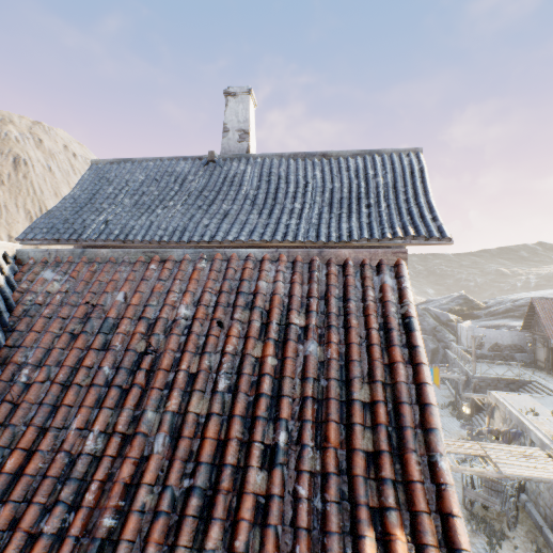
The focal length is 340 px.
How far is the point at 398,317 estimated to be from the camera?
12.4 ft

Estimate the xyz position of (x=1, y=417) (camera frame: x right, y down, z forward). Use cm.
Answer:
(-267, 137, 343)

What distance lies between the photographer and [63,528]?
2.75 meters

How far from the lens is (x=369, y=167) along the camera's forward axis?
930 cm

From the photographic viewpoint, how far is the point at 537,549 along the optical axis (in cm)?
1264

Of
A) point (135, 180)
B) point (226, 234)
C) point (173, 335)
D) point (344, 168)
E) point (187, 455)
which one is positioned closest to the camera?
point (187, 455)

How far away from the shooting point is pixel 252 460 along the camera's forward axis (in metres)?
2.91

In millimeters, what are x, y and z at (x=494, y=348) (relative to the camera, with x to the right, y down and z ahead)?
(20471, 6655, 31921)

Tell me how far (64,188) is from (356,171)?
78002 mm

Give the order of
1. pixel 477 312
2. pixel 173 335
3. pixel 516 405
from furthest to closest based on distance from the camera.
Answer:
1. pixel 477 312
2. pixel 516 405
3. pixel 173 335

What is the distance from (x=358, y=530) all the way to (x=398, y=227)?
6140 millimetres

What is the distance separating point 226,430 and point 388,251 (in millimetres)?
2791

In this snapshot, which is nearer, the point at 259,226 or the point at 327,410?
the point at 327,410

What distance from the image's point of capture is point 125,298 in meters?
4.31

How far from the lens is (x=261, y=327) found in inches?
150

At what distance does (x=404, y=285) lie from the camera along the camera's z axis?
399 cm

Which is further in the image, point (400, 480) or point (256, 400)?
point (256, 400)

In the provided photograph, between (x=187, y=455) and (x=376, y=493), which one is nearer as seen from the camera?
(x=376, y=493)

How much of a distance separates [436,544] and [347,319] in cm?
195

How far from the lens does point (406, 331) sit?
3618 millimetres

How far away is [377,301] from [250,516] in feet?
7.91

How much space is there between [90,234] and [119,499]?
6.98 m

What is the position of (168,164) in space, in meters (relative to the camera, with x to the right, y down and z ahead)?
(-3.34, -3.49, 10.51)
